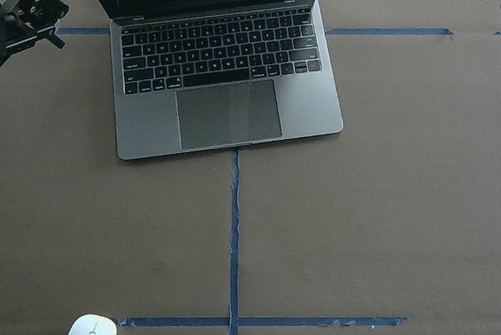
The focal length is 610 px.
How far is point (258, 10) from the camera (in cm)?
89.8
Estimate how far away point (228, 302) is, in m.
0.765
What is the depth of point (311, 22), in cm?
89.4
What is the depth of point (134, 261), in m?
0.783
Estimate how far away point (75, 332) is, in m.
0.730
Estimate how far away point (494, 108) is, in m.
0.858
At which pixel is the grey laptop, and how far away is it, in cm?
(166, 10), 89.5 cm
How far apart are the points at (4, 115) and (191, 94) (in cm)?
26.1
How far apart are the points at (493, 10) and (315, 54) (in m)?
0.280
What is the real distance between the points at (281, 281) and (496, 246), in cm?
28.2
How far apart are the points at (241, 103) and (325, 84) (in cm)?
12.0
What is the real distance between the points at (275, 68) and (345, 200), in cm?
20.6
